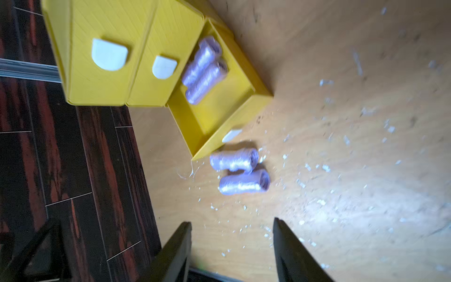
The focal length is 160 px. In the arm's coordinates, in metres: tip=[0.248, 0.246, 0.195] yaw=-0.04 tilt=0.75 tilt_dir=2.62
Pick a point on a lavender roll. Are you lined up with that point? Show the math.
Lavender roll: at (254, 182)
Spot straight below the gripper: (309, 161)
Offset right in the image: about -0.076 m
Offset up in the image: about -0.042 m
Image right, in the arm's axes = (cos(yaw), sin(yaw)) = (cos(-0.04), sin(-0.04)) = (0.999, -0.040)
Image up, in the arm's axes = (-sin(yaw), cos(yaw)) = (0.040, 0.999)
Move = offset right * image right + offset up * image up = -0.076 * (0.999, -0.040) + (-0.042) * (0.040, 0.999) = (-0.078, -0.039) m
Goal = tip + move = (0.248, 0.246) + (-0.078, -0.039) = (0.170, 0.207) m
Distance to move = sqrt((-0.078)^2 + (-0.039)^2) = 0.087 m
Lined up (within 0.02 m)? 0.087 >= 0.02, so no
